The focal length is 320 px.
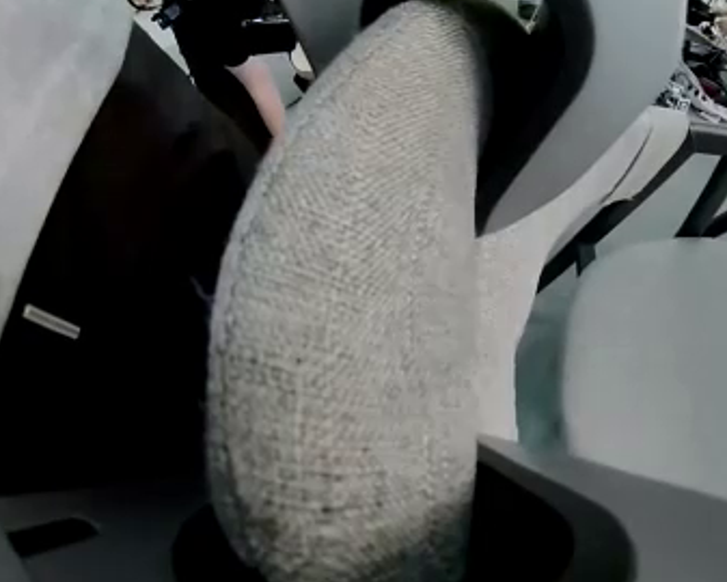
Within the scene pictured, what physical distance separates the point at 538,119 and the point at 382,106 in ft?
0.169

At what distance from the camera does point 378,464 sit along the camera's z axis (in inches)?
2.60

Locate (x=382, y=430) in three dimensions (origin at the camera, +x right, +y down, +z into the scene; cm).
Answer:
(0.4, 3.0, 6.7)

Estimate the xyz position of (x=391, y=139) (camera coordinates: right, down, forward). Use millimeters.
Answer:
(6, -36, 72)

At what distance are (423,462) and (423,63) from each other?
0.339 ft

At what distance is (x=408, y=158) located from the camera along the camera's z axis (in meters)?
0.074

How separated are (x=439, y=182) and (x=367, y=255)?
0.092 ft

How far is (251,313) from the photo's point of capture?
0.217 feet

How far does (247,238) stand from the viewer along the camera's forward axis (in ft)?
0.225

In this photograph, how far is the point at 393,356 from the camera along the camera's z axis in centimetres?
7.1

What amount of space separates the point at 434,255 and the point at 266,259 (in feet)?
0.128

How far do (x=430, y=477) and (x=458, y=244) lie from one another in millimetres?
59

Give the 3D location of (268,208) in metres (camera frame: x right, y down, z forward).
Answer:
(-0.021, -0.018, 0.068)

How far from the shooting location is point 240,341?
2.60 inches

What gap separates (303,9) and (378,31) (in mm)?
22

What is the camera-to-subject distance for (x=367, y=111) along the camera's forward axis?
0.234 feet

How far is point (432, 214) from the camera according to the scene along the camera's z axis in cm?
7.7

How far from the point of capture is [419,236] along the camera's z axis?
7.5 centimetres
